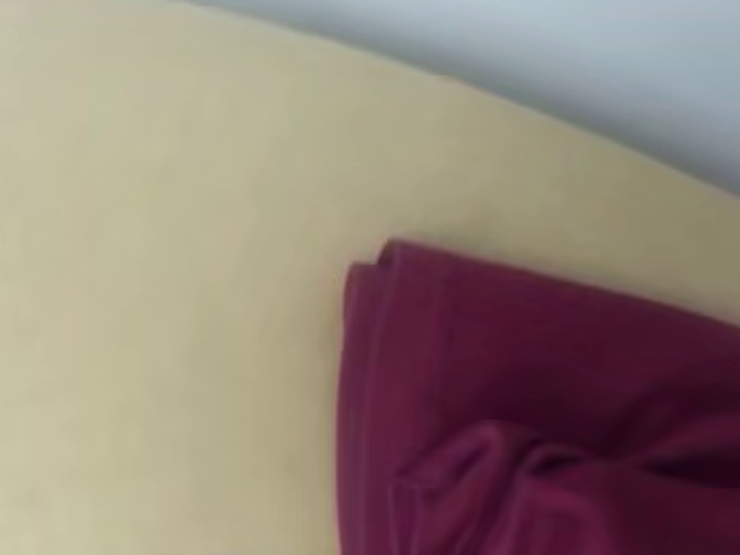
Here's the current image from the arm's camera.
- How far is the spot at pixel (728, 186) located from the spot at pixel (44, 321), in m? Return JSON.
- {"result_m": 0.457}
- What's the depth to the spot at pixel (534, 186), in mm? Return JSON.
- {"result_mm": 287}
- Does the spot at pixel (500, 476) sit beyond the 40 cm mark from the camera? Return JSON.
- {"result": false}
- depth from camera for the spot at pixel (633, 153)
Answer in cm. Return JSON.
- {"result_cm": 31.9}
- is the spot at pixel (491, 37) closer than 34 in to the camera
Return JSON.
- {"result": true}
